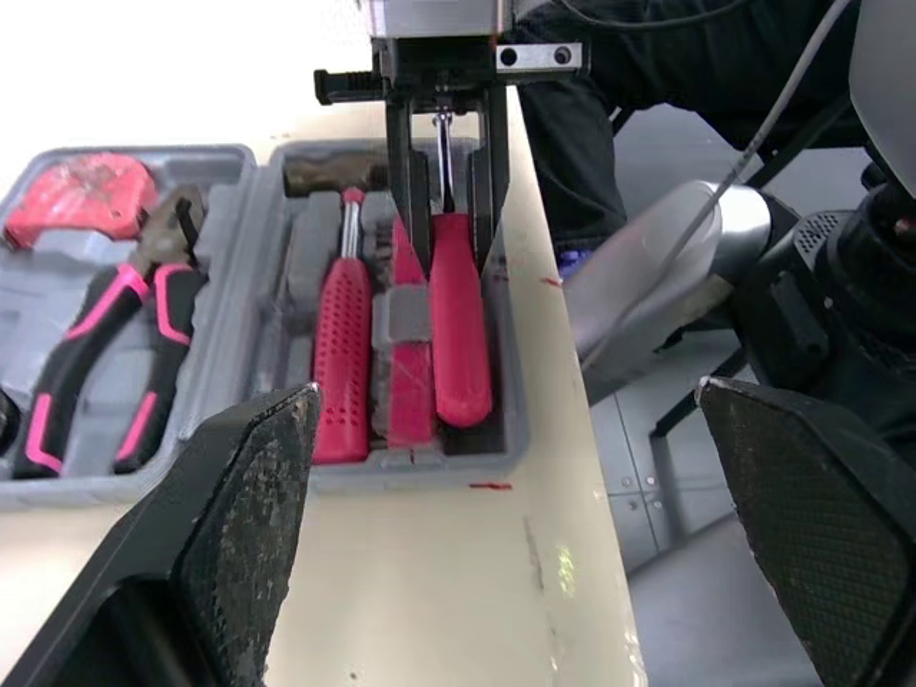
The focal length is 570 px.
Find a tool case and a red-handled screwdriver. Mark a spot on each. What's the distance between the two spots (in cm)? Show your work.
Tool case: at (268, 244), depth ≈ 25.2 cm
Red-handled screwdriver: at (345, 311), depth ≈ 22.8 cm
Difference across the image ≈ 5.1 cm
Depth difference = 25.2 - 22.8 = 2.4 cm
Total distance = sqrt(difference across the image^2 + depth difference^2) = sqrt(5.1^2 + 2.4^2) = 5.6 cm
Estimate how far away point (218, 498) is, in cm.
6.3
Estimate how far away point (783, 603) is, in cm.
7.9
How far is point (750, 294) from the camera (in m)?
0.339
